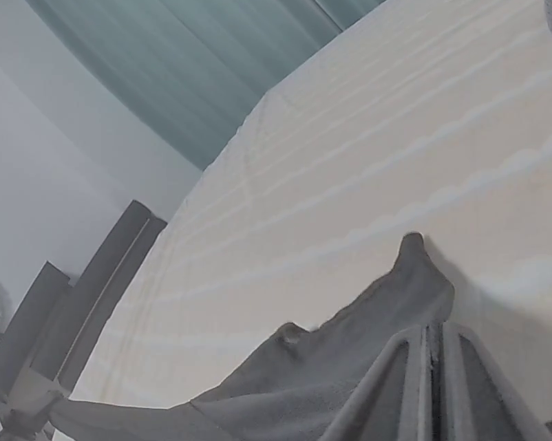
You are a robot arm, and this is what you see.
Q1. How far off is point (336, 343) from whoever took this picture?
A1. roughly 22.0cm

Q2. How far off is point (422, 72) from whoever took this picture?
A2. roughly 36.7cm

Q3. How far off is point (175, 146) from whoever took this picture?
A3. roughly 258.1cm

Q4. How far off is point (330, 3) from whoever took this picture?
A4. roughly 132.7cm

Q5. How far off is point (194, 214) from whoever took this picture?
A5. roughly 94.5cm

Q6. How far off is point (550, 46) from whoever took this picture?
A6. roughly 19.8cm

